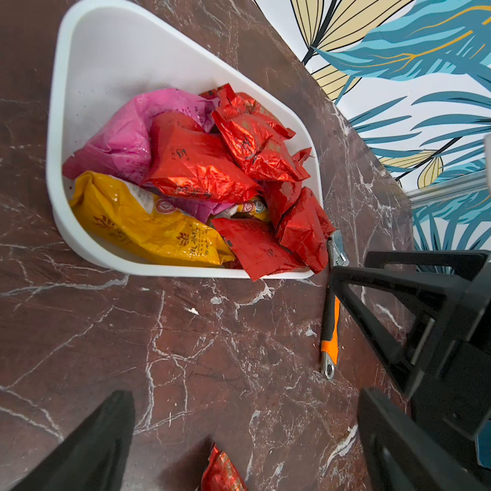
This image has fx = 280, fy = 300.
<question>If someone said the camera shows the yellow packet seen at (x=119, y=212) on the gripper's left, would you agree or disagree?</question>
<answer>agree</answer>
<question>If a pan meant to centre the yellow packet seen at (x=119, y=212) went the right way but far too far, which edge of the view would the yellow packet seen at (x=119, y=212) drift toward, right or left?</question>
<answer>right</answer>
